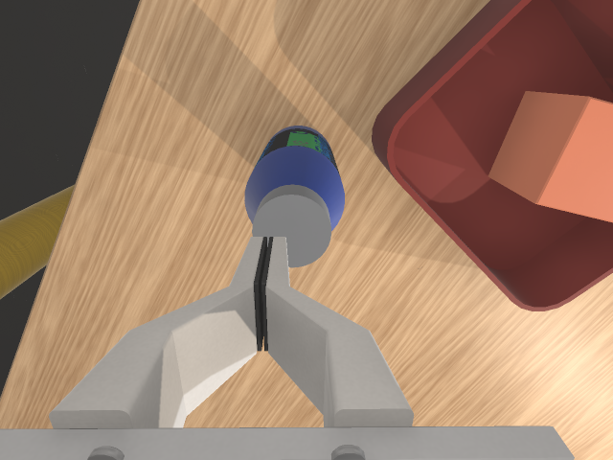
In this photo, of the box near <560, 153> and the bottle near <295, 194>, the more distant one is the box.
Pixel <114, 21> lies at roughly 94.7 centimetres from the camera.
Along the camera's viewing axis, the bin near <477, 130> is 24.2 centimetres out.
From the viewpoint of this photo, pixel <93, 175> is 25.7 centimetres away.
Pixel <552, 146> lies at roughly 19.8 centimetres from the camera.
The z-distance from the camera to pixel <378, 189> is 26.1 centimetres.
